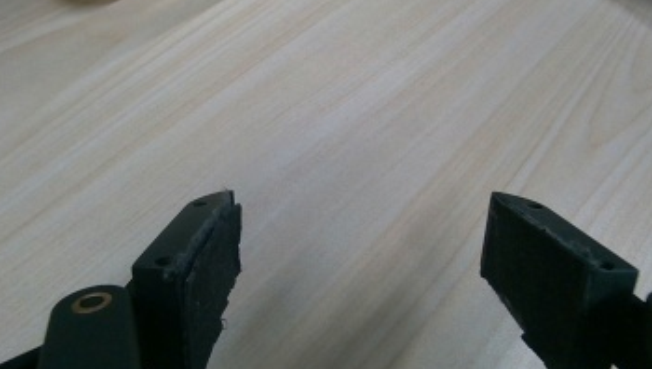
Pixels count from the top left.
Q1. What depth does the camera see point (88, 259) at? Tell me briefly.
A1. Point (88, 259) appears at a camera distance of 12.8 centimeters.

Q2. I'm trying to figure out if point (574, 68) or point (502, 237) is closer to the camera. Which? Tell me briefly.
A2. Of point (574, 68) and point (502, 237), nearest the camera position is point (502, 237).

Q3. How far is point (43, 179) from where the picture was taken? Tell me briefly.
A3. Seen from the camera, point (43, 179) lies at a depth of 14.0 centimeters.

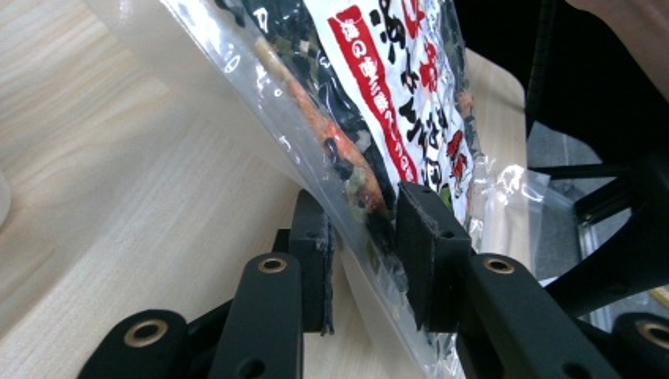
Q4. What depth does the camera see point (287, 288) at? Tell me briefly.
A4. Point (287, 288) appears at a camera distance of 6.3 centimeters.

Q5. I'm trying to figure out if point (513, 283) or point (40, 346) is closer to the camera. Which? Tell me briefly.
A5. Of point (513, 283) and point (40, 346), nearest the camera position is point (513, 283).

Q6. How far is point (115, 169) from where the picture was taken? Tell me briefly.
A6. Seen from the camera, point (115, 169) lies at a depth of 16.2 centimeters.

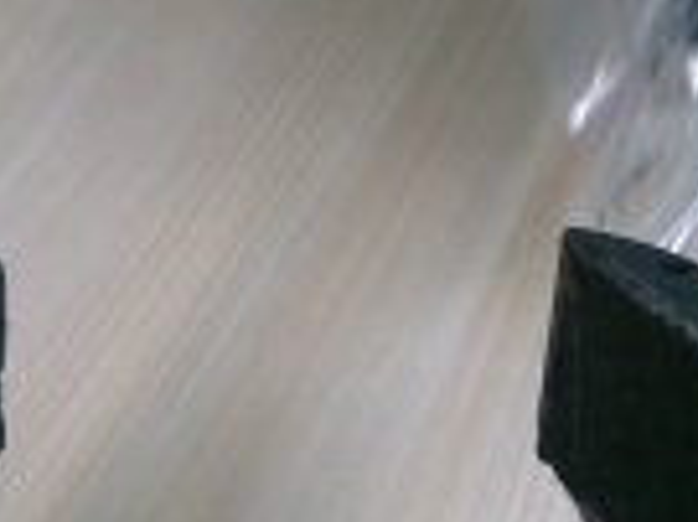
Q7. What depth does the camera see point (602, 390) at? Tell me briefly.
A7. Point (602, 390) appears at a camera distance of 9.5 centimeters.

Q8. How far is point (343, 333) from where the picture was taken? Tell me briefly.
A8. Seen from the camera, point (343, 333) lies at a depth of 19.0 centimeters.

